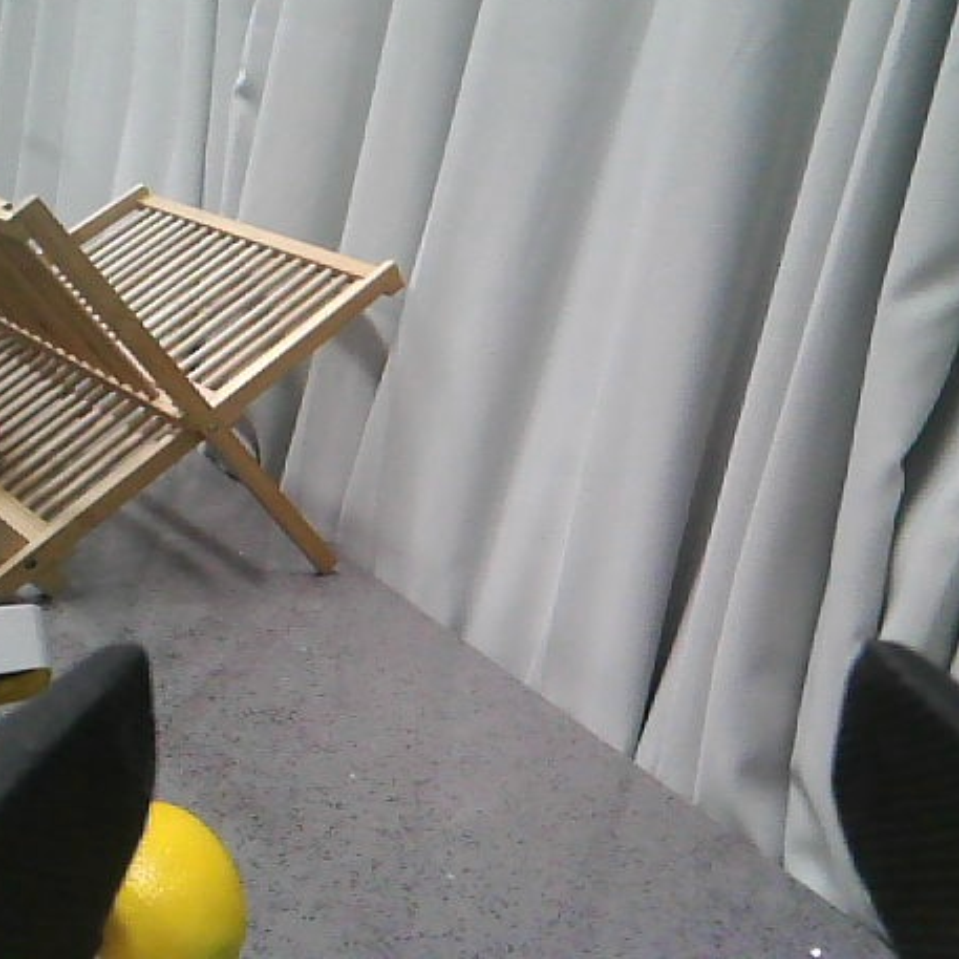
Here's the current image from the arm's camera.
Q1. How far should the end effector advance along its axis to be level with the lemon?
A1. approx. 18.0 cm

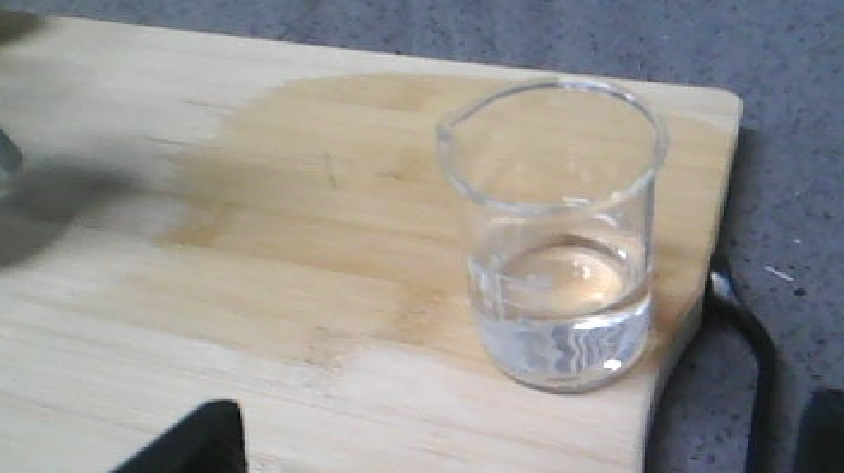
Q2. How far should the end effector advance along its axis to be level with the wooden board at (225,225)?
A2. approx. 14.2 cm

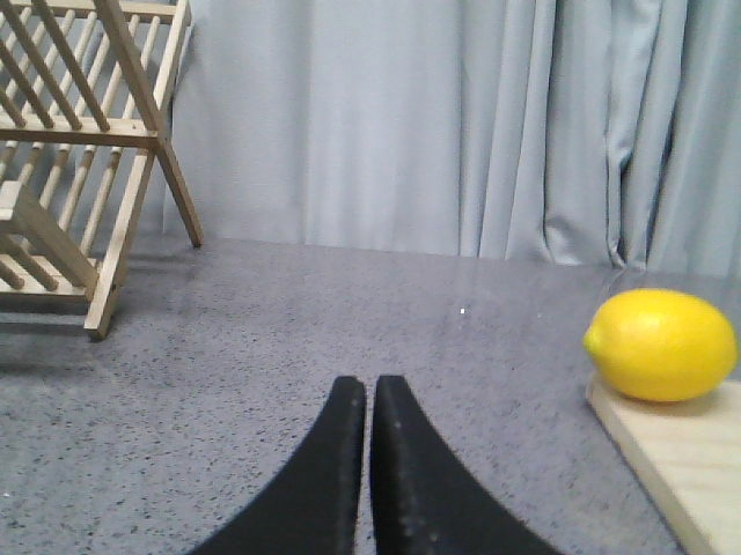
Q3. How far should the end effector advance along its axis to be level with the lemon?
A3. approx. 18.3 cm

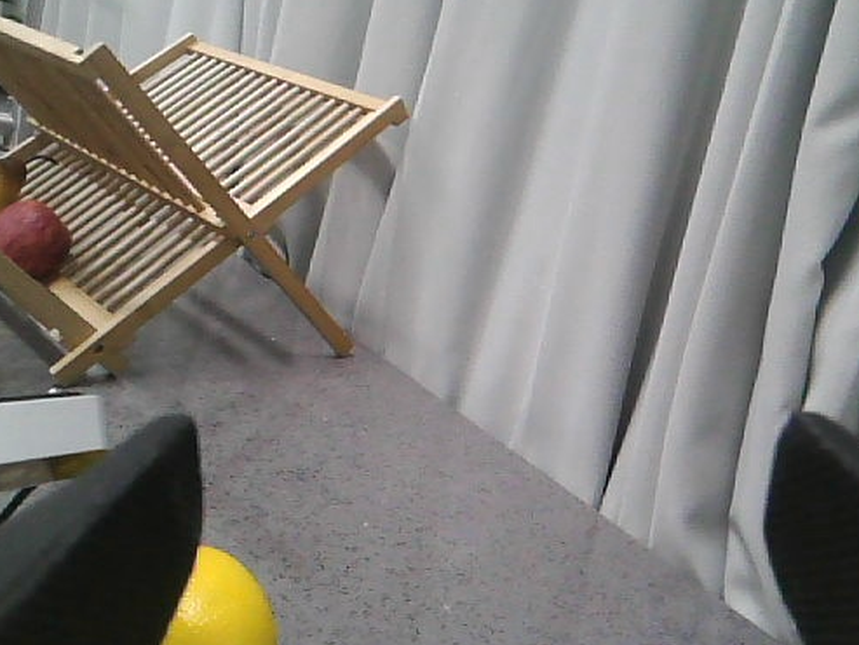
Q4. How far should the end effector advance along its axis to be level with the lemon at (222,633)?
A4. approx. 17.9 cm

